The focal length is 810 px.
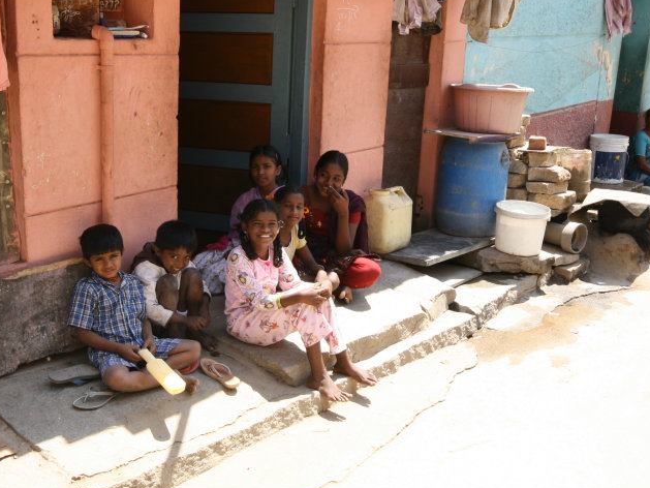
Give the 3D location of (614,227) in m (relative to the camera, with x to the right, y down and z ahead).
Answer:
(3.05, -0.17, 8.91)

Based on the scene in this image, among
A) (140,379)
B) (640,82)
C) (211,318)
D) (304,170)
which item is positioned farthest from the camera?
(640,82)

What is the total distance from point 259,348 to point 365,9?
323 cm

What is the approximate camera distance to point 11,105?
4.43m

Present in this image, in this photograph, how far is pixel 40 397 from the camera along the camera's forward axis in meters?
4.35

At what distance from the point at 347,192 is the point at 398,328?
47.0 inches

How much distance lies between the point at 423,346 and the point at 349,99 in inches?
86.7

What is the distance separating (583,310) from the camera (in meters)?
7.44

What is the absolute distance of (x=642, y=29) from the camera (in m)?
13.6

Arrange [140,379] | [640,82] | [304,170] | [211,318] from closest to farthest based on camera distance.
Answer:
1. [140,379]
2. [211,318]
3. [304,170]
4. [640,82]

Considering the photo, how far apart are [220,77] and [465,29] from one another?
2.74 meters

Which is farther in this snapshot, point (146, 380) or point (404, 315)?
point (404, 315)

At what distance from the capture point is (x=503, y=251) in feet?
25.1

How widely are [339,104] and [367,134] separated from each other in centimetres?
56

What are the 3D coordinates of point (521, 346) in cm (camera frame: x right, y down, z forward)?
(151, 79, 648)

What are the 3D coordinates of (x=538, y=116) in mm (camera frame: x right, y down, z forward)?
(2693, -1618, 10502)

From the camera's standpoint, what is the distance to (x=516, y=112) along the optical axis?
7.59 metres

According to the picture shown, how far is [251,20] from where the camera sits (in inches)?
255

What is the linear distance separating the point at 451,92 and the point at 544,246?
71.4 inches

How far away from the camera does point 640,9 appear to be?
13630 mm

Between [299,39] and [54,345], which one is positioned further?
[299,39]

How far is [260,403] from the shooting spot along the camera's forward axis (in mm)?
4723
